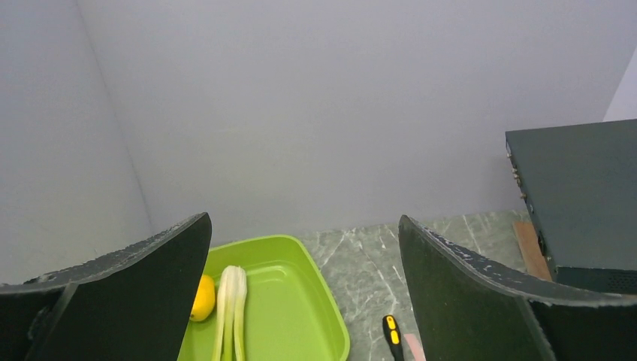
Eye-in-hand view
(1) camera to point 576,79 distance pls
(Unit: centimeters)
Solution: About 79.5 cm.
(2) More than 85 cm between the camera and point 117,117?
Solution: No
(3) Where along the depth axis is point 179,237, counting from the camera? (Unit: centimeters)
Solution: Roughly 11.4 cm from the viewpoint.
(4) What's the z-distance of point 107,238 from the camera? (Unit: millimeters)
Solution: The camera is 587 mm from point 107,238.
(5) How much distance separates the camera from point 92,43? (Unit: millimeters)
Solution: 605 mm or so.
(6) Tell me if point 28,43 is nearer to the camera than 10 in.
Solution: No
